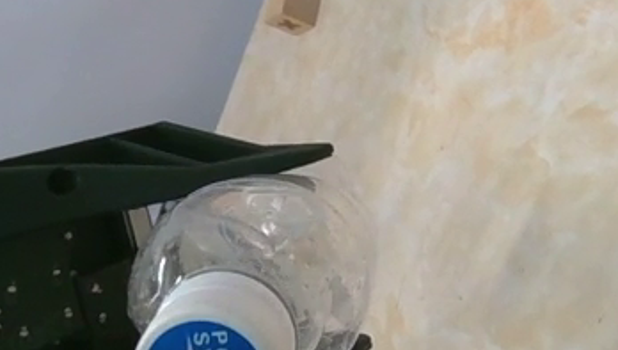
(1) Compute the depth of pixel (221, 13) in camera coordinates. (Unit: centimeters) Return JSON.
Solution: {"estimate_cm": 77.3}
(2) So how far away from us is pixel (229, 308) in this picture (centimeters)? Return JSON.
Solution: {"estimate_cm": 14.7}
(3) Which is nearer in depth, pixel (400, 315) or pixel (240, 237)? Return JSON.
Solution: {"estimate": "pixel (240, 237)"}
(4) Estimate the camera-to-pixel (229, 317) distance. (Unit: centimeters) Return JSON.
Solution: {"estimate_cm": 14.4}
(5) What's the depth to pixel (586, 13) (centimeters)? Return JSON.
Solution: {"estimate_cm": 36.3}
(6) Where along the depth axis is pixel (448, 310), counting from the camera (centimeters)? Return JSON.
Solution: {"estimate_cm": 38.1}
